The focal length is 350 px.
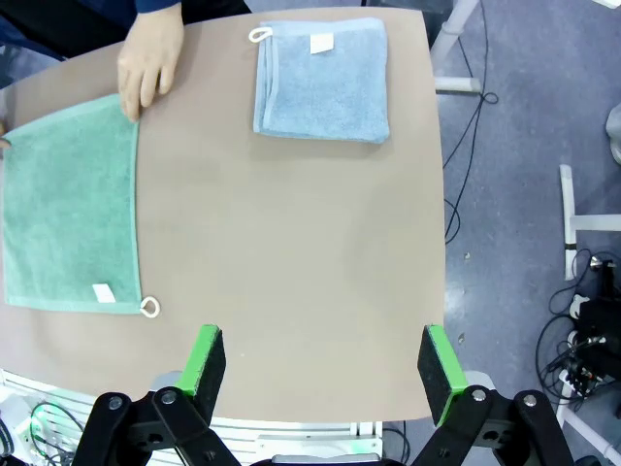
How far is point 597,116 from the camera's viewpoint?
4.039ft

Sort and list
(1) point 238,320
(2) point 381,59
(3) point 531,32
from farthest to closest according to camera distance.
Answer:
(3) point 531,32, (1) point 238,320, (2) point 381,59

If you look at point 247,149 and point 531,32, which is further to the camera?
point 531,32

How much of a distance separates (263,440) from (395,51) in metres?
0.702

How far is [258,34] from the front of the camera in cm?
44.6

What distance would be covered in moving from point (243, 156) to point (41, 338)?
492 millimetres

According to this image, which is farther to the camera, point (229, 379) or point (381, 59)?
point (229, 379)

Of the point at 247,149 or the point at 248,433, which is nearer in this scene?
the point at 247,149

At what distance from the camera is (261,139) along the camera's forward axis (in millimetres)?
450

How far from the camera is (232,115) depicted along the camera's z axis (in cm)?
45.2

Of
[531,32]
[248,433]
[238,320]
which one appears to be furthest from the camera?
[531,32]

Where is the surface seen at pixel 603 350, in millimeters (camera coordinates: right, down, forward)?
(1163, 440, 1007)

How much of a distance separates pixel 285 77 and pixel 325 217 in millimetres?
194

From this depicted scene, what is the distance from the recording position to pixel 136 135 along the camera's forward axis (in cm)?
46.1

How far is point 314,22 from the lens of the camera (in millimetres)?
433

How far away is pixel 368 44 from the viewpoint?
41.3 centimetres

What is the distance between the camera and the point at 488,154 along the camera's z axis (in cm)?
128.6

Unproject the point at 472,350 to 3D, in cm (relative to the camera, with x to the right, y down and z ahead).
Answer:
(66.6, 45.8, 131.6)

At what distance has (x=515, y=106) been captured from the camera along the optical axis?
4.154 ft

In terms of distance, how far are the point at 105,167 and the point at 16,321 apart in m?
0.366

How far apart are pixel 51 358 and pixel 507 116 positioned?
1.689 metres

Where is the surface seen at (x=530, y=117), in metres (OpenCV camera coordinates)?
(0.950, -0.535, 1.263)

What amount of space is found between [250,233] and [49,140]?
1.355 ft
